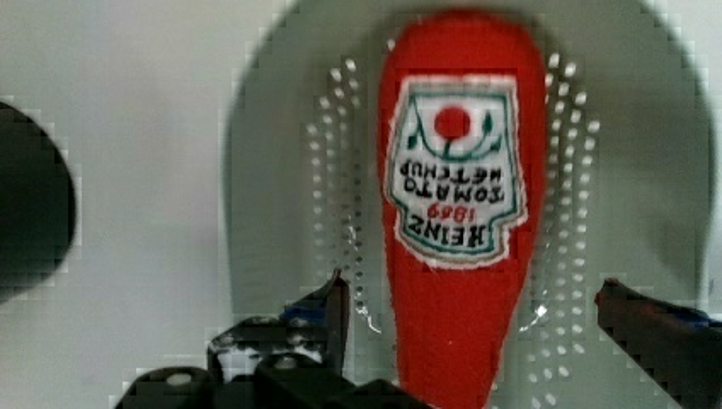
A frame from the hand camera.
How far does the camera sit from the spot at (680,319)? approx. 5.2 in
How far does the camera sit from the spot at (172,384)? approx. 3.7 in
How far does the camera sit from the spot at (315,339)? approx. 4.5 in
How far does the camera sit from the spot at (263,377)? approx. 3.9 in
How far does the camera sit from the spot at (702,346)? approx. 4.7 in
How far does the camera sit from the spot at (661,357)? approx. 5.4 in
